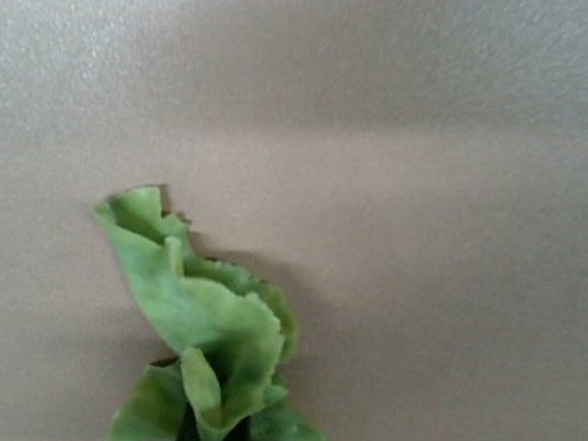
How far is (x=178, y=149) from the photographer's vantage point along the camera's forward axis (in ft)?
0.439

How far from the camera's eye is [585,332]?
150 mm

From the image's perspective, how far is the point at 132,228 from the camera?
134 millimetres

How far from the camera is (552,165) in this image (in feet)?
0.449

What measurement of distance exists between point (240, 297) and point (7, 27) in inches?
3.33

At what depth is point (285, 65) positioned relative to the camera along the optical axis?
12.8 centimetres

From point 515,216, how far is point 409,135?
0.114ft

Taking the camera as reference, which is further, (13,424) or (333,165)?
(13,424)

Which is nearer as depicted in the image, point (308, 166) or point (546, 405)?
point (308, 166)

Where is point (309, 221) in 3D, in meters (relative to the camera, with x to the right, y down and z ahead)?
(0.004, 0.000, 0.140)

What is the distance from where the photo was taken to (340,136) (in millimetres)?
134

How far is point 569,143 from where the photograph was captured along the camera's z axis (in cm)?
13.5

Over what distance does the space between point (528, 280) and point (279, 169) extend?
71mm

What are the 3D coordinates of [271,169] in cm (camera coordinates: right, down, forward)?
(-0.6, -1.3, 13.6)

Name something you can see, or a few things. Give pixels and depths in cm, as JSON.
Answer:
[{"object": "leaf", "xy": [201, 322], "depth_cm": 13.1}]

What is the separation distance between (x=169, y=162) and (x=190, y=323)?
4.0 cm

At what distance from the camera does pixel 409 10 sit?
4.94 inches

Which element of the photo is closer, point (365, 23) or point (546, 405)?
point (365, 23)
